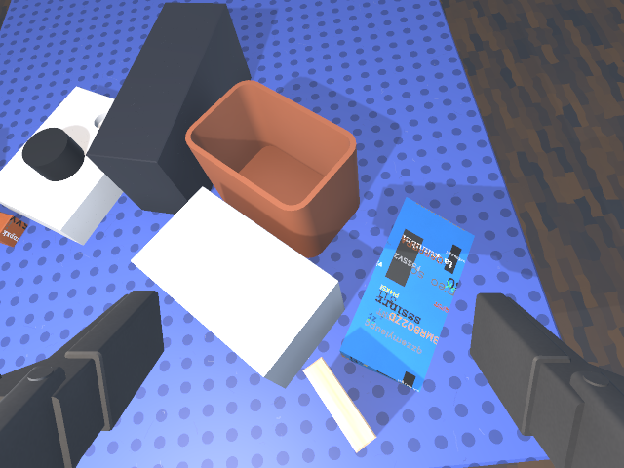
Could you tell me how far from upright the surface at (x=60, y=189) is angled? 90 deg
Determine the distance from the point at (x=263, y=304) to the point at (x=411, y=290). 0.116 meters
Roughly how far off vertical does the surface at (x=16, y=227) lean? 0 deg
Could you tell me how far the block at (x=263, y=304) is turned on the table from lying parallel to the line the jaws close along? 38 deg
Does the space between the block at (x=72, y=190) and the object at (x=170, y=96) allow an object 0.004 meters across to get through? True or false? true
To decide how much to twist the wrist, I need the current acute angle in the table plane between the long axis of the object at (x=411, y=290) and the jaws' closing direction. 65 deg
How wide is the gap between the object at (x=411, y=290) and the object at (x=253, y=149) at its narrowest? 0.038 meters
